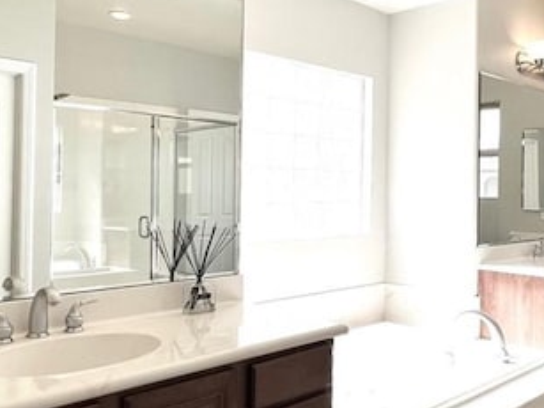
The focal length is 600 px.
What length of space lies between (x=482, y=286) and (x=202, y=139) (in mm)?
2150

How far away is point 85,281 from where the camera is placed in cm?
197

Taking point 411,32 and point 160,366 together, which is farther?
point 411,32

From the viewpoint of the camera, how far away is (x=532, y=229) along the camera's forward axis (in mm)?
3959

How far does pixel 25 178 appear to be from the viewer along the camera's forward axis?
184 cm

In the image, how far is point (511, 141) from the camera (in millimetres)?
3766

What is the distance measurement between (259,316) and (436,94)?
7.33 feet

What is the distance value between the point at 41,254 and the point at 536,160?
331 cm

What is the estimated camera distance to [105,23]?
200cm

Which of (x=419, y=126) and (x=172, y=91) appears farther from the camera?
(x=419, y=126)

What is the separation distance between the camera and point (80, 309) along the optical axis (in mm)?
1920

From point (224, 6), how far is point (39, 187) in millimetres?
951

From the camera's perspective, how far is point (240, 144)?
236 cm

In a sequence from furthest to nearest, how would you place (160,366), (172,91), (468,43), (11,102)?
(468,43), (172,91), (11,102), (160,366)

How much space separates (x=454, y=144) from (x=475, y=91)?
34 centimetres

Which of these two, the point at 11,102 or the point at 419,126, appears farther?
the point at 419,126

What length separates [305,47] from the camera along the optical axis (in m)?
3.52

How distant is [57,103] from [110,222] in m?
0.42

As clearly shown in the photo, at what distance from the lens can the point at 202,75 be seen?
2.26 m

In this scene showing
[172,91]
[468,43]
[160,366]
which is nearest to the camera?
[160,366]

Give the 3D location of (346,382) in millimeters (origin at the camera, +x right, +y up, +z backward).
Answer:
(368, -861, -2918)

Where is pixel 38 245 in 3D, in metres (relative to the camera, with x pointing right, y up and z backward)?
(-0.70, -0.12, -1.88)

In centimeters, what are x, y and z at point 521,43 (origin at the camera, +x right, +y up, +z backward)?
(168, 108, -385)
